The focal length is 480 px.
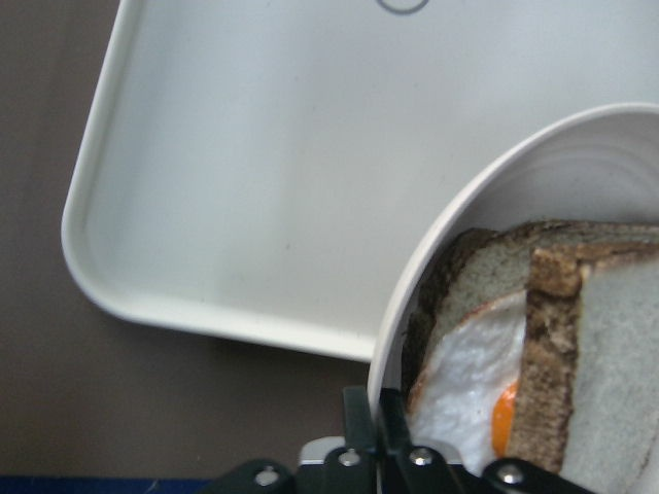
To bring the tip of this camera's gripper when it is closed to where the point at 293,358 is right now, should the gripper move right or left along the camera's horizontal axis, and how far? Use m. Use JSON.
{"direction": "left", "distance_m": 0.031}

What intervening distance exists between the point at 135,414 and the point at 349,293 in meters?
0.109

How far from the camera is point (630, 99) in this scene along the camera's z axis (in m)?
0.283

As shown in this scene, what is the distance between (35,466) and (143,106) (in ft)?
0.508

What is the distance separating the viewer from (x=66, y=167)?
0.612 feet

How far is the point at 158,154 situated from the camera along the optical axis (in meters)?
0.197

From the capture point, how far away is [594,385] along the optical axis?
155 mm

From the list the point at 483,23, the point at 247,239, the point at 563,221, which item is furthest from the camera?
the point at 483,23

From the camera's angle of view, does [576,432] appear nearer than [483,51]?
Yes

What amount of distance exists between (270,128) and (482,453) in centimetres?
15.5

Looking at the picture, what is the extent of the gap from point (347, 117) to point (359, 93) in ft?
0.044

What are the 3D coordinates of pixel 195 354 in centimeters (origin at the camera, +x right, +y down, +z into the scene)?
(-6.2, 4.9, 21.3)

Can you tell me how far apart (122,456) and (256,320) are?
0.082m

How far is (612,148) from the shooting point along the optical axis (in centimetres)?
18.1

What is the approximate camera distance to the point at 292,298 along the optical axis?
220mm

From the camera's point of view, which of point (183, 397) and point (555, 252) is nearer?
point (555, 252)

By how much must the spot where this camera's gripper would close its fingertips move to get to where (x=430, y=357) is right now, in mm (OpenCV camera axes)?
(22, -19, 6)

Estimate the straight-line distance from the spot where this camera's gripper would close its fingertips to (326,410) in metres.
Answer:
0.078

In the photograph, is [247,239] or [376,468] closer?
[376,468]

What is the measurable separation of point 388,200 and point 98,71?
13.5 cm

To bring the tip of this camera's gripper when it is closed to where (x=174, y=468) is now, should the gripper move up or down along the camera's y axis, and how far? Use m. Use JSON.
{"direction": "down", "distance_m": 0.043}

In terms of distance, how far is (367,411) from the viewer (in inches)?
5.53

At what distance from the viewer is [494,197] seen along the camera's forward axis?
17.6 cm

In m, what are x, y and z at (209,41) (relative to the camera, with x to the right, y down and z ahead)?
(-0.052, -0.086, 0.200)

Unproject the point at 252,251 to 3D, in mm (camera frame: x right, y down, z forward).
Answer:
(-37, 2, 214)

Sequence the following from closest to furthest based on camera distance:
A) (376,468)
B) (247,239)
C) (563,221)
1. (376,468)
2. (563,221)
3. (247,239)

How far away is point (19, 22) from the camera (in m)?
0.175
